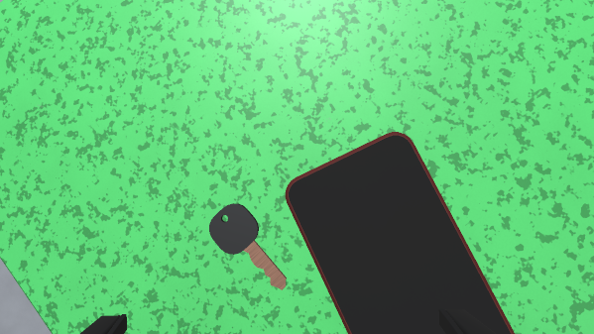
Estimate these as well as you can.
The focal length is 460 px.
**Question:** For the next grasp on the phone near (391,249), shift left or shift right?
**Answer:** right

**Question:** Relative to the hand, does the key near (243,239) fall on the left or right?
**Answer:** left

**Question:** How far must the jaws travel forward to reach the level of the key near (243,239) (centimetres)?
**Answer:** 9.7

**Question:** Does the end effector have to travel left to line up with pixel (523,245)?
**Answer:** no

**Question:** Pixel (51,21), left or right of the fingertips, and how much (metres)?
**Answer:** left 0.142

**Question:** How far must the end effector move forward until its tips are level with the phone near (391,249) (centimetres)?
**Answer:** 8.3

